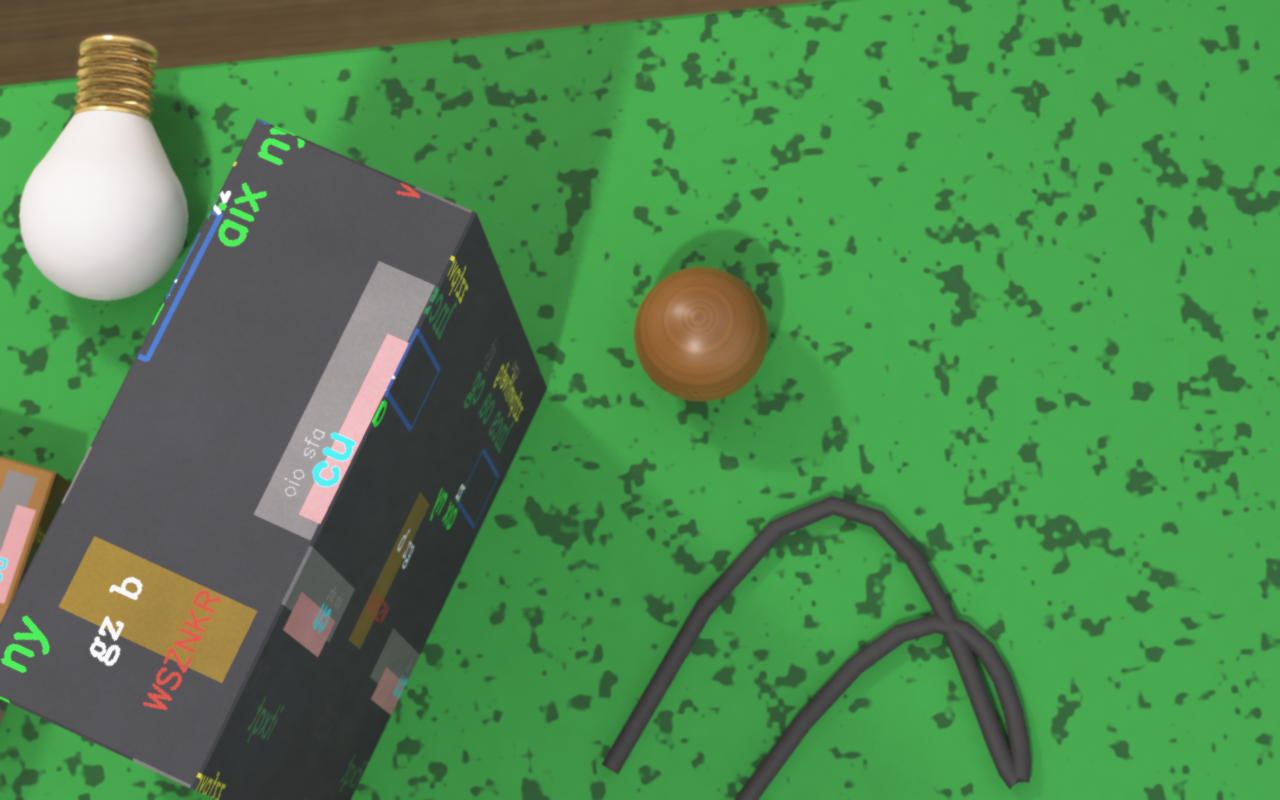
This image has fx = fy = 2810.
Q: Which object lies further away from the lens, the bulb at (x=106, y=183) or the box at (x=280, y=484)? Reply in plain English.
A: Comparing how far the bulb at (x=106, y=183) and the box at (x=280, y=484) are from the camera, the farther is the bulb.
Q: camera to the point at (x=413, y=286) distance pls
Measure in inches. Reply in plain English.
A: The distance between the camera and the point at (x=413, y=286) comes out to 28.2 inches.
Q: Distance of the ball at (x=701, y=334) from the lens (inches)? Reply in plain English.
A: In camera coordinates, the ball at (x=701, y=334) has a depth of 34.2 inches.
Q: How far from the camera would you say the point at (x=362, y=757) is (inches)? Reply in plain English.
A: In this image, the depth of the point at (x=362, y=757) is roughly 34.4 inches.
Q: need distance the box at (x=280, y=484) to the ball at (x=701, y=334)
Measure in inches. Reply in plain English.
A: A straight line from the box at (x=280, y=484) to the ball at (x=701, y=334) would be 7.9 inches long.
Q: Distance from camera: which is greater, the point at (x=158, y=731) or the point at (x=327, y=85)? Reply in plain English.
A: Of the point at (x=158, y=731) and the point at (x=327, y=85), the more remote from the camera is the point at (x=327, y=85).
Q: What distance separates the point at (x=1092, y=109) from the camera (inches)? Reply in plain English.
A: The point at (x=1092, y=109) lies at roughly 36.3 inches from the camera.
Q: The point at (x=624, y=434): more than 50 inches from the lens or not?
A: nope
